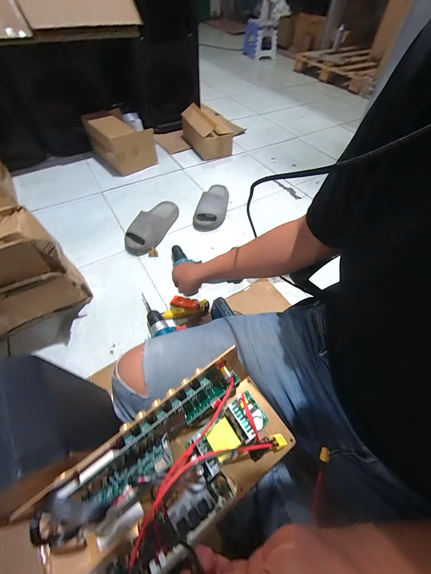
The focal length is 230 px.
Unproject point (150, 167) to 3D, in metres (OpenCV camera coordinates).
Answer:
(-0.332, -0.625, 1.178)

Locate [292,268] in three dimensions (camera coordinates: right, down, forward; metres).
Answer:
(0.154, -0.040, 0.448)

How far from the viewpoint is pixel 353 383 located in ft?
1.037

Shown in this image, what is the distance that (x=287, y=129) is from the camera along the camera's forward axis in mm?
1557

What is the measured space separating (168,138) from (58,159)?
0.608m

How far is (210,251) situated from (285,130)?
1.287 m

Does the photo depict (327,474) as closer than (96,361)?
Yes

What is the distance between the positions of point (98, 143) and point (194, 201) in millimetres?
572

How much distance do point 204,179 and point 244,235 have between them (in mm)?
492

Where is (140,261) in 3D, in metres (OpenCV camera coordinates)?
(-0.265, -0.098, 0.835)

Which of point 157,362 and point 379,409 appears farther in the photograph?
point 157,362

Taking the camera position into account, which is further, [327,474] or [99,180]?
[99,180]

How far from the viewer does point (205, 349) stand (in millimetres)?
398

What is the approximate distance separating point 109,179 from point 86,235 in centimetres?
38.9

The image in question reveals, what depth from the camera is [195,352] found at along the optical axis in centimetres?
40.0

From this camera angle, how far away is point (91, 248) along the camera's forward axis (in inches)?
33.75

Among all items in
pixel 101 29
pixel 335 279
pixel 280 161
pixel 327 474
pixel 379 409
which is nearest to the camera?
pixel 379 409

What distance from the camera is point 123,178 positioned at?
1.125 meters

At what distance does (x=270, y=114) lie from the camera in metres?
1.694

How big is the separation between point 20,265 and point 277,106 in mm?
2157

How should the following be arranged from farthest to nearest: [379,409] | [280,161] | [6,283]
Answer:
1. [280,161]
2. [6,283]
3. [379,409]

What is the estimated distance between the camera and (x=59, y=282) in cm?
61.8

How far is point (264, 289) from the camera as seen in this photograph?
0.737m
